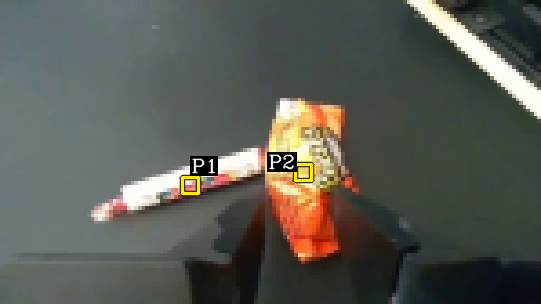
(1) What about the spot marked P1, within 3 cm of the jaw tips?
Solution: No
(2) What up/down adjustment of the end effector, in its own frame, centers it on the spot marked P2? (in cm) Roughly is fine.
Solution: 1 cm up
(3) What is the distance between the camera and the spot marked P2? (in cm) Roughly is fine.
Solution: 11 cm
